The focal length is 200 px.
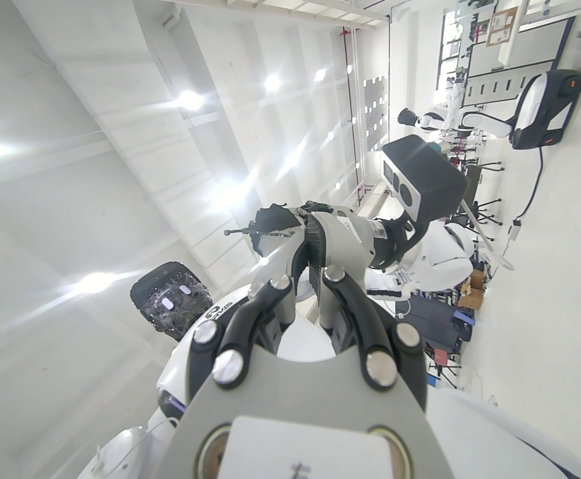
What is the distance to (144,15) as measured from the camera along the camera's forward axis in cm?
362.5

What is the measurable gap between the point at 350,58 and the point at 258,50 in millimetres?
3637

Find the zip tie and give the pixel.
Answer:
(246, 232)

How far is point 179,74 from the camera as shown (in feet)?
13.445

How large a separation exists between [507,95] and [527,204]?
4.319 ft

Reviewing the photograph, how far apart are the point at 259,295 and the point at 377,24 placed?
8920 mm

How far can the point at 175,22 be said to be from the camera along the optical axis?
3.815 meters

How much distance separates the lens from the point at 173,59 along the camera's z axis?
401.1cm

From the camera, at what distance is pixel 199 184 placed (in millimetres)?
4633

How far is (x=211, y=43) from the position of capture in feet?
13.503

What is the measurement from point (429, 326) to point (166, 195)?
19.919 ft

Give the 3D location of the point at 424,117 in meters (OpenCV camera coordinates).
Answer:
(1.342, -1.223, 2.320)

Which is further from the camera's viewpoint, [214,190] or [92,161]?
[214,190]

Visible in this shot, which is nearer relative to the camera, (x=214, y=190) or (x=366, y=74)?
(x=214, y=190)

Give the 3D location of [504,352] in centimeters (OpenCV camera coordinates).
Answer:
(225.5, 147.7, 231.8)

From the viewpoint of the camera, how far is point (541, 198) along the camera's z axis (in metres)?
2.085

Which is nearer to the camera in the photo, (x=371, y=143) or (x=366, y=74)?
(x=366, y=74)

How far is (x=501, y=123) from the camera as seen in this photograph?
2159 millimetres
